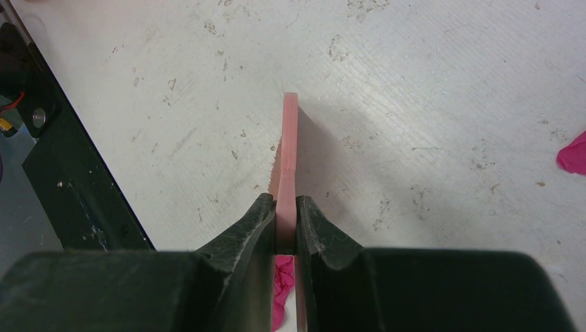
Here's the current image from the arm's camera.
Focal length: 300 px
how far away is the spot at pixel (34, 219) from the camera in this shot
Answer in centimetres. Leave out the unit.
44.7
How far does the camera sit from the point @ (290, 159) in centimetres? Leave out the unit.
18.3
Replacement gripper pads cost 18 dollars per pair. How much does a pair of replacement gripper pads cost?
A pair costs 18 dollars.
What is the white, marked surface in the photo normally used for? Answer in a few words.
Putting things on
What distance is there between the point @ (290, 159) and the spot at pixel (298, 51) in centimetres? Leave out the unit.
15.4
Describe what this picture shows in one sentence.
A dark two-fingered gripper is closed around a thin, pinkish flat object above a worn white surface, with bright pink material lying nearby and dark equipment at the left edge.
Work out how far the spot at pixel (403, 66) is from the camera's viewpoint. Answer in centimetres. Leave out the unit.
25.6
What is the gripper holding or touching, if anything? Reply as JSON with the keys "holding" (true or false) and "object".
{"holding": true, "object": "thin pinkish flat object seen edge-on"}
